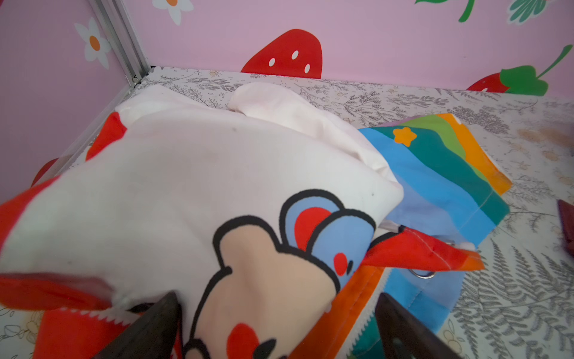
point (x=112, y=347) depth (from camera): 6.2 centimetres
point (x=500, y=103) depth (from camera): 31.8 centimetres
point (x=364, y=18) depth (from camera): 30.8 centimetres
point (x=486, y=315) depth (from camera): 15.0 centimetres
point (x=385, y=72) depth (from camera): 36.1 centimetres
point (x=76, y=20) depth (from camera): 28.4 centimetres
